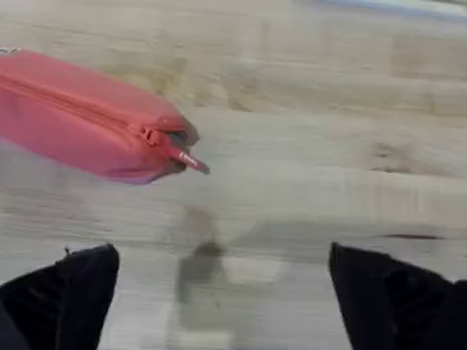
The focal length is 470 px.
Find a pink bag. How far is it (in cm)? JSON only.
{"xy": [71, 113], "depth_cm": 34.9}
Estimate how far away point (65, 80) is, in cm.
35.1
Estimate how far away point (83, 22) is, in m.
0.443
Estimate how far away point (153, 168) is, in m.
0.386
